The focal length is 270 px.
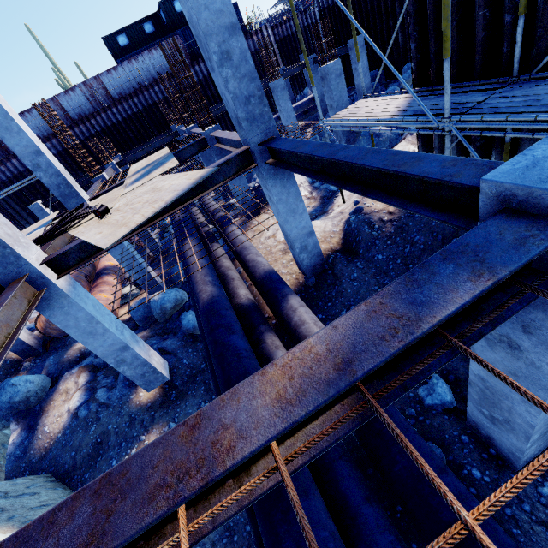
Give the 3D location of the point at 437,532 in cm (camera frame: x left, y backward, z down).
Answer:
(-155, -259, 244)

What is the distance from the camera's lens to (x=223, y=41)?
4348 millimetres

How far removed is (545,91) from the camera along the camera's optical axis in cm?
406

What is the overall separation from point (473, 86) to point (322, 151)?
4.53 metres

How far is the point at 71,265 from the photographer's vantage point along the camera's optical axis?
17.1 ft

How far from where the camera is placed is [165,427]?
657cm

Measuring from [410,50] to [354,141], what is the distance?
5.15 metres

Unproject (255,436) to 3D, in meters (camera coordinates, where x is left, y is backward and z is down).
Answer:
(0.08, -1.14, 0.67)

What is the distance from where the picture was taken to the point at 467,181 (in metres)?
1.86

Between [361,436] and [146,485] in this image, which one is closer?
[146,485]

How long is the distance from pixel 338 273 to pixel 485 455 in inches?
172

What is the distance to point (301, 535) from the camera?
2398 mm

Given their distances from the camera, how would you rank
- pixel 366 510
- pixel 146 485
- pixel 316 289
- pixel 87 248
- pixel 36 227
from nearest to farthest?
pixel 146 485 → pixel 366 510 → pixel 87 248 → pixel 316 289 → pixel 36 227

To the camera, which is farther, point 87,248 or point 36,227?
point 36,227

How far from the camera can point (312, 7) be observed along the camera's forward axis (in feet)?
94.3

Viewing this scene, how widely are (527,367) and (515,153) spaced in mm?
5628

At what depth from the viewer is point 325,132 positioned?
26.2 feet

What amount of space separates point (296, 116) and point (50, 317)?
22.7 meters

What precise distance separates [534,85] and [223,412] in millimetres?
6464

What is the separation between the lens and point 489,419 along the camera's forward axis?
3.00 m

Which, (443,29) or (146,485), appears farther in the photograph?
(443,29)

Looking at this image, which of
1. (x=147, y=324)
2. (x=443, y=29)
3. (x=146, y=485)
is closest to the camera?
(x=146, y=485)

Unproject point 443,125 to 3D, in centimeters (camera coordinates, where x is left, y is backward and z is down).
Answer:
(-289, -468, -254)
